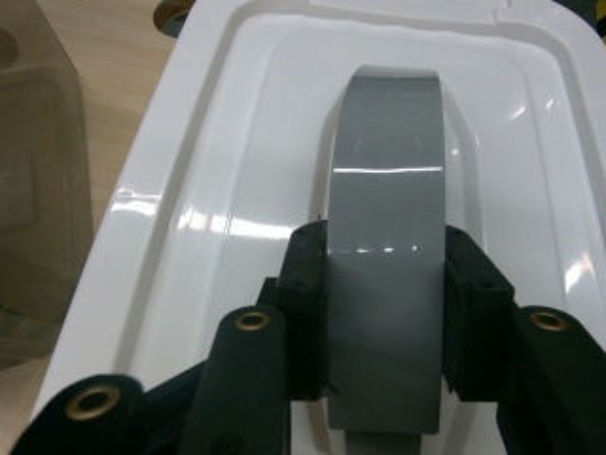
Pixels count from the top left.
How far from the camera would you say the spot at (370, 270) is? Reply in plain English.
The camera is separated from the spot at (370, 270) by 93 millimetres.

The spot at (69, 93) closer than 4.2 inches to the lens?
No.

